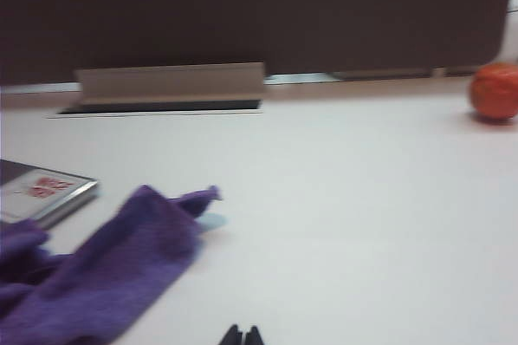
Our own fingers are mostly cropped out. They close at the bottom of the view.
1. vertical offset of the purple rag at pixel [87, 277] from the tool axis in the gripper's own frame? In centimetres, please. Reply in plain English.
The up/down move of the end effector in its own frame that lines it up with the purple rag at pixel [87, 277] is 13.4 cm down.
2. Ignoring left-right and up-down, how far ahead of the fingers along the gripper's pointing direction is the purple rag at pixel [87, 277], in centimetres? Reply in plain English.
Along the gripper's pointing direction, the purple rag at pixel [87, 277] lies ahead of the fingertips by 15.7 cm.
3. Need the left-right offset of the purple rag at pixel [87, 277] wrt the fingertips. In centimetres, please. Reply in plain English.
The sideways correction needed to align the end effector with the purple rag at pixel [87, 277] is 14.3 cm to the left.
